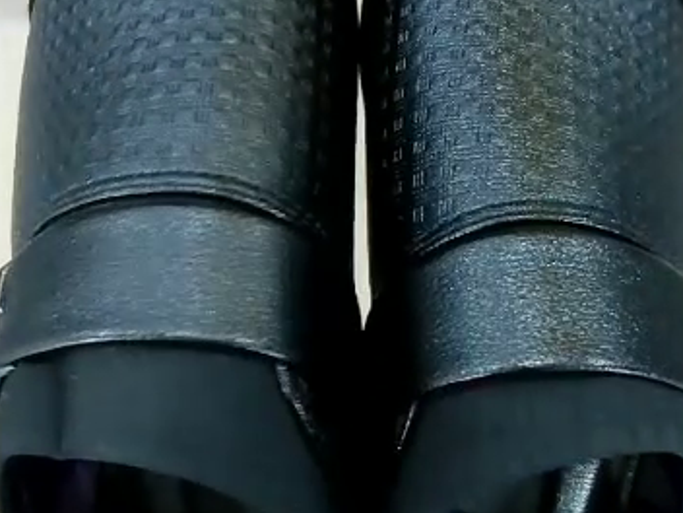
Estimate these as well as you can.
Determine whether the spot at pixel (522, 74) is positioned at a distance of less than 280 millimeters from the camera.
yes
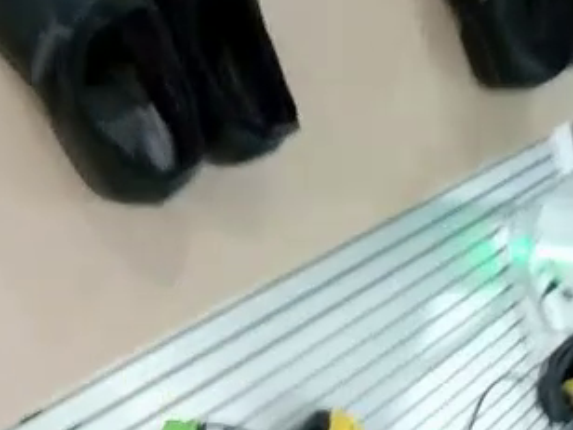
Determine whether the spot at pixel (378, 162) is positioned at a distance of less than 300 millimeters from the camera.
no
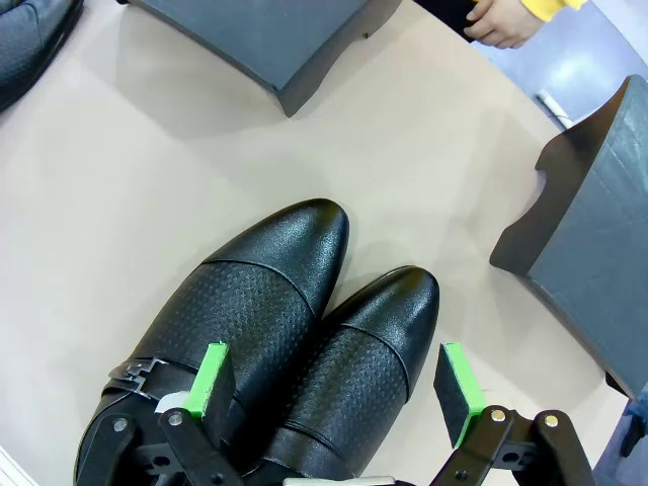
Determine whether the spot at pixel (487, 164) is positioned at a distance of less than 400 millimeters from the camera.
yes
